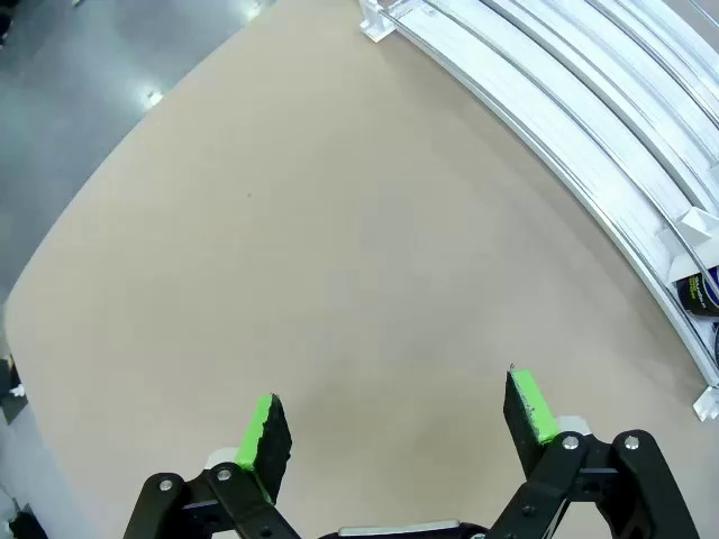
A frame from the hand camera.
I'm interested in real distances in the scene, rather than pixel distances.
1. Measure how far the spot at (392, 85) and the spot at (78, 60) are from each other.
approx. 2363 millimeters
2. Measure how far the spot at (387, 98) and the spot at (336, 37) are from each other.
approx. 72 millimeters
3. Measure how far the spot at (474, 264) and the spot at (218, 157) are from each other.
approx. 198 millimeters
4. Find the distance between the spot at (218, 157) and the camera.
approx. 285 millimeters
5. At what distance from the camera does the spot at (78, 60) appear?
approx. 1653 millimeters
